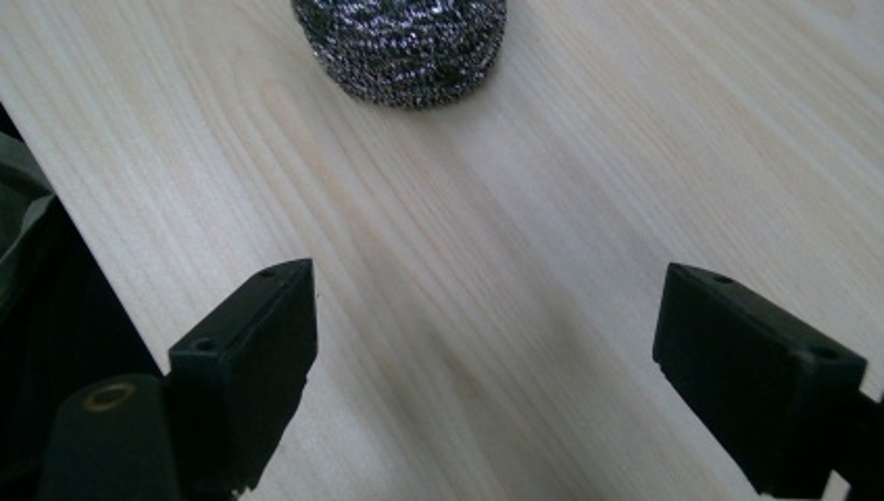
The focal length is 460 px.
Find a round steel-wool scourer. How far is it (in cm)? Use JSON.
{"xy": [407, 51], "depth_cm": 11.2}
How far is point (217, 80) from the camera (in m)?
0.14
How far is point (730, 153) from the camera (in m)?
0.14
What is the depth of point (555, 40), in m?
0.15
